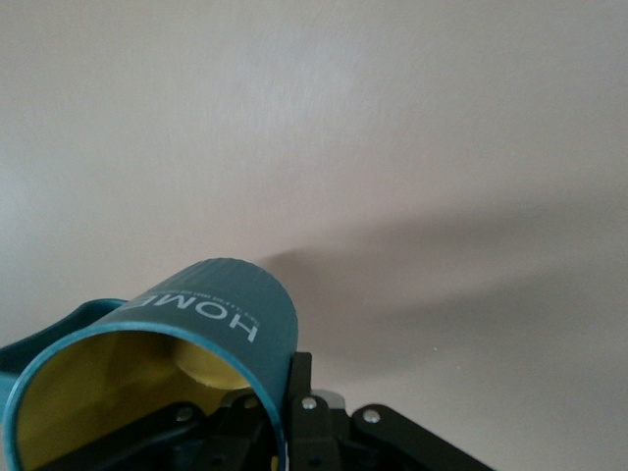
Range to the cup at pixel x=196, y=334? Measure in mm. 108
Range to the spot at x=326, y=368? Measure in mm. 277
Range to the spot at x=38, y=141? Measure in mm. 272
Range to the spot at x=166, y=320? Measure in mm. 109
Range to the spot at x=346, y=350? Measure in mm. 271
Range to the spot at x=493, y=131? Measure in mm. 228
